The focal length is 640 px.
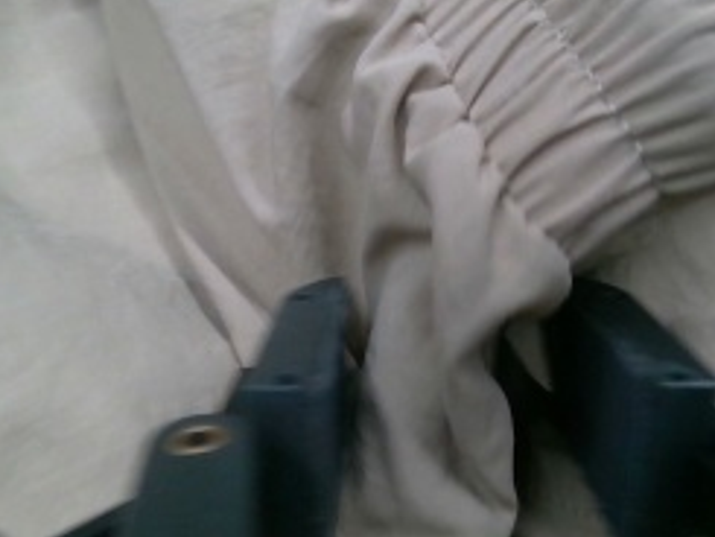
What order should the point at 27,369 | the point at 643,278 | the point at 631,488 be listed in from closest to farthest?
the point at 631,488
the point at 643,278
the point at 27,369

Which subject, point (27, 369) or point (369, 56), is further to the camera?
point (27, 369)

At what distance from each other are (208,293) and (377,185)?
0.042 metres

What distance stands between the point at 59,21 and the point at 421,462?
16.3 cm

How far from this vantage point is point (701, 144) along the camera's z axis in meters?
0.072

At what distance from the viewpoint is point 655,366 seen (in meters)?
0.068

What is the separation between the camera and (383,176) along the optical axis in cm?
8.5

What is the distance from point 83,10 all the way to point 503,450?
0.168 m

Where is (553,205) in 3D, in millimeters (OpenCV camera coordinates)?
(24, -8, 75)

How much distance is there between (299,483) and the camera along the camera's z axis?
0.072m

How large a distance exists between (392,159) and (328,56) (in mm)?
22

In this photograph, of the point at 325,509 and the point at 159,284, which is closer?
the point at 325,509

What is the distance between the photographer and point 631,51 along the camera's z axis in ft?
0.236

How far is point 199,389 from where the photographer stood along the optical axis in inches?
3.95

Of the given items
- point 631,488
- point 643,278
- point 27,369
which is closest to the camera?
point 631,488

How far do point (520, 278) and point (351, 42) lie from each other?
43mm

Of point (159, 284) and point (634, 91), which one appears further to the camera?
point (159, 284)

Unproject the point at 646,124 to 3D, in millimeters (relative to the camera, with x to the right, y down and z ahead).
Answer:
(34, -17, 72)

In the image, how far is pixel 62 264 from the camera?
120 mm

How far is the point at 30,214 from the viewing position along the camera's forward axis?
131 millimetres

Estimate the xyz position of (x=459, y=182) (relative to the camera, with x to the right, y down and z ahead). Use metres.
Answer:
(0.013, -0.011, 0.077)

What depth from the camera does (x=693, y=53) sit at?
0.225 feet

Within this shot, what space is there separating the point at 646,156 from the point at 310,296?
0.162ft
